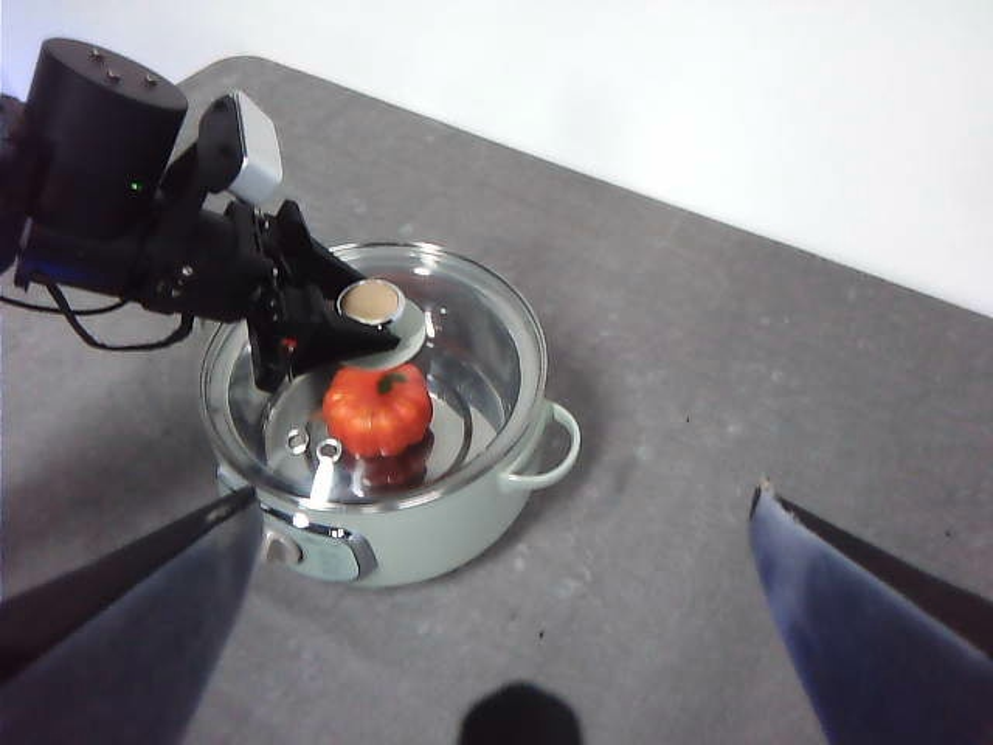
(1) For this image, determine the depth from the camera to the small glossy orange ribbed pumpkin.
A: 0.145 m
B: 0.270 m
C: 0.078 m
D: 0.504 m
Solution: D
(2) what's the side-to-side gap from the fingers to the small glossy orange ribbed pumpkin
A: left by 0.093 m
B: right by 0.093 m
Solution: A
